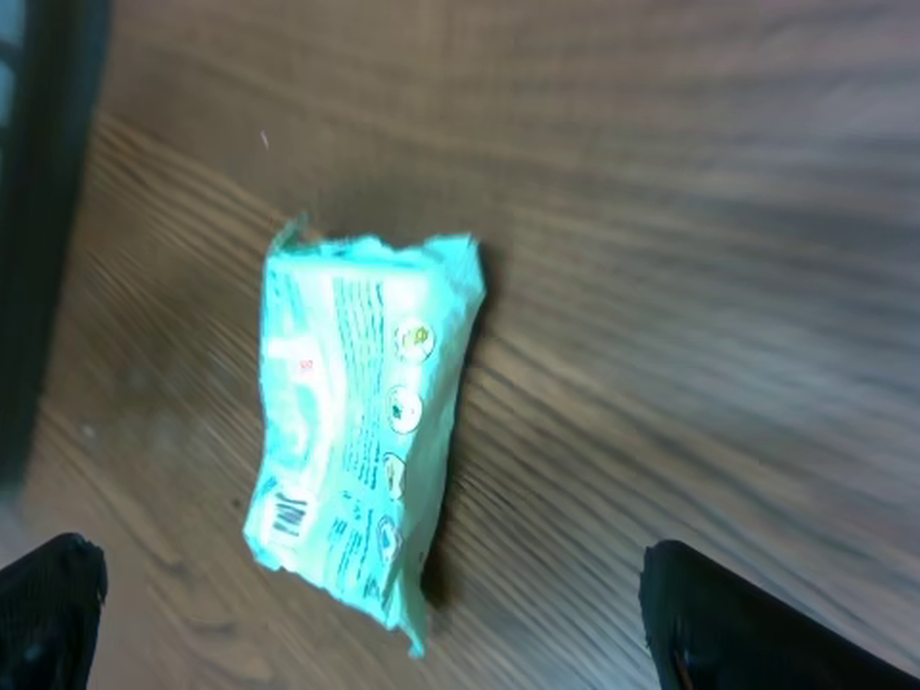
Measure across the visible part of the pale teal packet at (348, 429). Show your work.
Actual size ≈ 10.8 cm
Opposite edges: (321, 588), (381, 244)
Apparent size = √((381 − 321)² + (588 − 244)²) = 349 px
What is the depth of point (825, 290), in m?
0.135
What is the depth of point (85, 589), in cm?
9.0
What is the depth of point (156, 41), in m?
0.294
